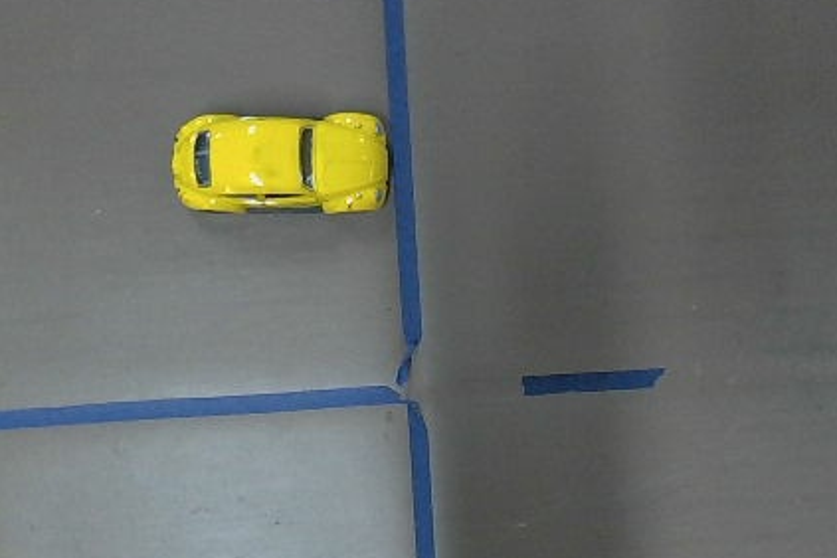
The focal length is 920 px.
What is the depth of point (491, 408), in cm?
48.6
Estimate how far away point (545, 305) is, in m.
0.481
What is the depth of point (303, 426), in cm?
48.7
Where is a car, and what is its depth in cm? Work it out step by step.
Position in the image: (238, 163)
Edges: (173, 163), (388, 163)
Size in the image = 388 - 173 = 215 px
Physical size ≈ 10.6 cm
Depth = focal length * physical size / size in the image = 920 * 10.6 / 215 = 45.4 cm
